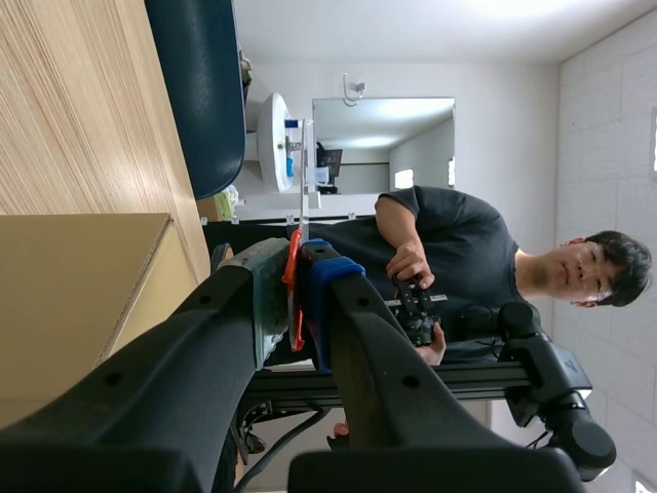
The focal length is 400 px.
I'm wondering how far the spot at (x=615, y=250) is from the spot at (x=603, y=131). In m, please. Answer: 1.692 m
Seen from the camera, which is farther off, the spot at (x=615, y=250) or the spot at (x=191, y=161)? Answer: the spot at (x=615, y=250)
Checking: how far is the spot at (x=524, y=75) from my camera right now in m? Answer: 2.610 m
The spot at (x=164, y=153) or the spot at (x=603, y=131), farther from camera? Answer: the spot at (x=603, y=131)
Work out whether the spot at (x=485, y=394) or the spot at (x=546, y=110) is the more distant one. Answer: the spot at (x=546, y=110)
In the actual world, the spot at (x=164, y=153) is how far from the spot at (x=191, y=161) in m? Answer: 0.106 m
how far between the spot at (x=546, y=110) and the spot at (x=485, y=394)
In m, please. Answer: 2.380 m
